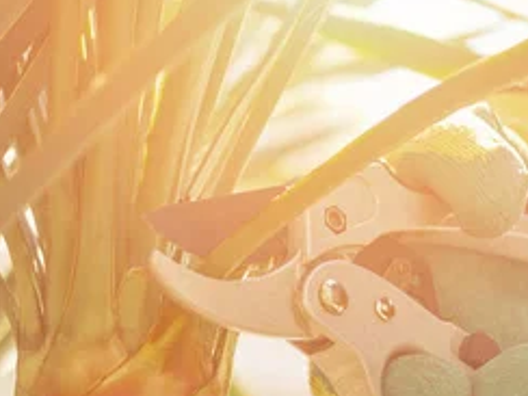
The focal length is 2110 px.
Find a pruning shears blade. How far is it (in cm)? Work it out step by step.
Location: (208, 219)
Opposite edges: (156, 232), (286, 187)
Span in pixels = sqrt((286 - 156)**2 + (232 - 187)**2) = 138 px
Real span ~ 5.0 cm
Distance from the camera = focal length * real span / span in pixels = 2110 * 5.0 / 138 = 76.4 cm
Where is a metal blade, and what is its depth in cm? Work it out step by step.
Location: (234, 297)
Opposite edges: (148, 267), (308, 332)
Span in pixels = sqrt((308 - 148)**2 + (332 - 267)**2) = 173 px
Real span ~ 6.3 cm
Distance from the camera = focal length * real span / span in pixels = 2110 * 6.3 / 173 = 76.8 cm
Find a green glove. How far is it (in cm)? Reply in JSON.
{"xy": [524, 321], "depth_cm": 84.8}
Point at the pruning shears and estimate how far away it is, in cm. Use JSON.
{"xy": [377, 306], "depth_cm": 81.2}
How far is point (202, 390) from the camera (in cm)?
79.1
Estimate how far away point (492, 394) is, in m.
0.796
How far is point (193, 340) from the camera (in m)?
0.791
